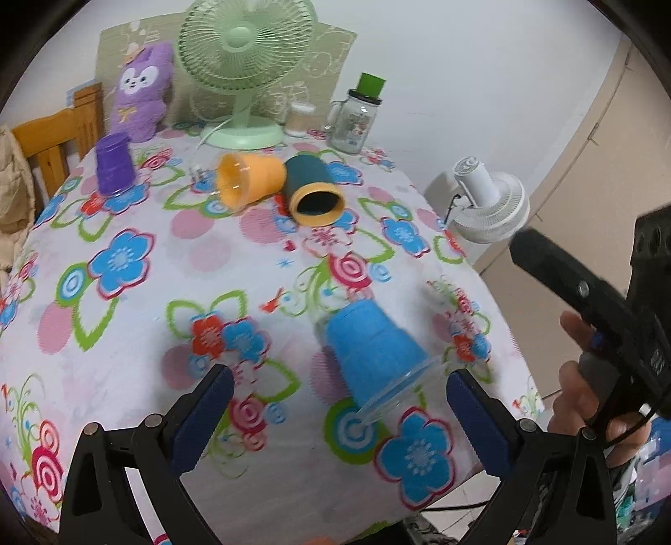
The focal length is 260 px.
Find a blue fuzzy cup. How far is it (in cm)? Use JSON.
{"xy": [381, 360], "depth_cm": 16.6}
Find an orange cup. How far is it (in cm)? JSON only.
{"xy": [245, 177], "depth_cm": 25.0}
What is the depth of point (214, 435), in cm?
15.0
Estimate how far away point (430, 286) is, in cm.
31.8
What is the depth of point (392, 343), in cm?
17.2
